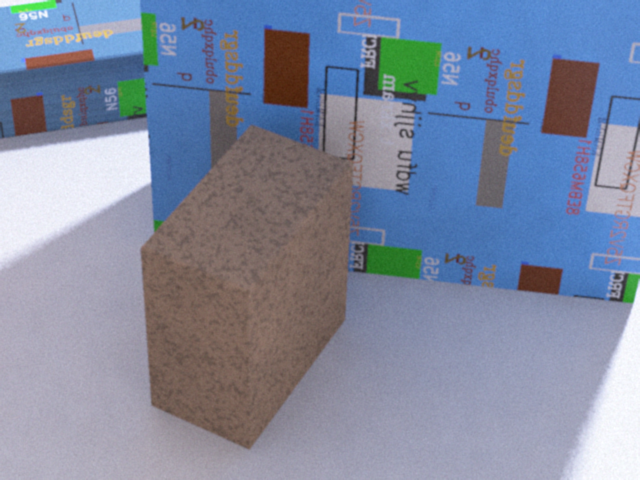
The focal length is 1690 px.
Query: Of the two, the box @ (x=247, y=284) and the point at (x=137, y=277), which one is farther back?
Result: the point at (x=137, y=277)
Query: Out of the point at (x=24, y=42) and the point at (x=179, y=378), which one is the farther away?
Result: the point at (x=24, y=42)
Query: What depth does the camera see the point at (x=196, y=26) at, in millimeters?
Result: 583 millimeters
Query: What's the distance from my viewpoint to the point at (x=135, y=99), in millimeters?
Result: 710 millimeters
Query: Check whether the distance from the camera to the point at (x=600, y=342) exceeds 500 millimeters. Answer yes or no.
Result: yes
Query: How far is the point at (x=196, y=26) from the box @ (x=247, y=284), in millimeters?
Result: 100 millimeters
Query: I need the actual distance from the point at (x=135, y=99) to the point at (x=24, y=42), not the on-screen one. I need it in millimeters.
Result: 51 millimeters
